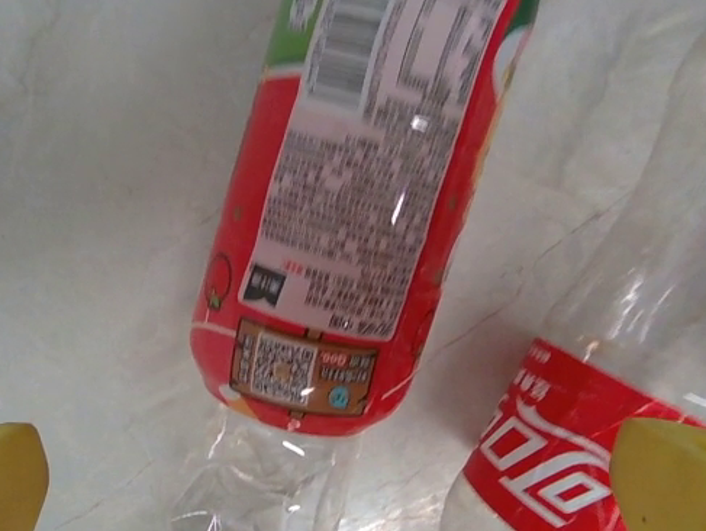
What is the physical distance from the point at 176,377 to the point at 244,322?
6.9cm

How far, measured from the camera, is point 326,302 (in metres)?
0.123

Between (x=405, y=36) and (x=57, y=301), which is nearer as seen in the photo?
(x=405, y=36)

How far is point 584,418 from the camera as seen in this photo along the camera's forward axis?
14.1 cm

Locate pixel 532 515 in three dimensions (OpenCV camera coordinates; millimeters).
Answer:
(43, 60, 142)

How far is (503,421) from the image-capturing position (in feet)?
0.525

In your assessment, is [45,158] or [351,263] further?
[45,158]

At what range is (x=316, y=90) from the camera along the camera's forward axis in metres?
0.118

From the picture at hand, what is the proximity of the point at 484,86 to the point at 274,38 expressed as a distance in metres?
0.049

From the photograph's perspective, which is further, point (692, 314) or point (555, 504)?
point (692, 314)

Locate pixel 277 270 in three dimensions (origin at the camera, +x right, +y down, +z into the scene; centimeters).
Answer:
(-1.7, 0.1, 12.4)

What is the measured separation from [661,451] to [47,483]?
3.74 inches

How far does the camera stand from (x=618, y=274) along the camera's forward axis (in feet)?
0.632

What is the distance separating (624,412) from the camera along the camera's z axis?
13.7 centimetres

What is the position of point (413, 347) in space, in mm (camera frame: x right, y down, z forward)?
(14, 19, 137)

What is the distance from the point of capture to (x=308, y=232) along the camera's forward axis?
12.2cm

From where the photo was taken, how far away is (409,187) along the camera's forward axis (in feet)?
0.396

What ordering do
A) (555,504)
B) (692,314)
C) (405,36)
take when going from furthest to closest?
(692,314), (555,504), (405,36)

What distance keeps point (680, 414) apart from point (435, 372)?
0.242ft

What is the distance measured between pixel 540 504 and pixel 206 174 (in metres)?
0.131

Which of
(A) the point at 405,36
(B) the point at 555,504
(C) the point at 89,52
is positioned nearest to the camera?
(A) the point at 405,36

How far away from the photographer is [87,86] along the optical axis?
174mm

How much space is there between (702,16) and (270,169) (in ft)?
0.525
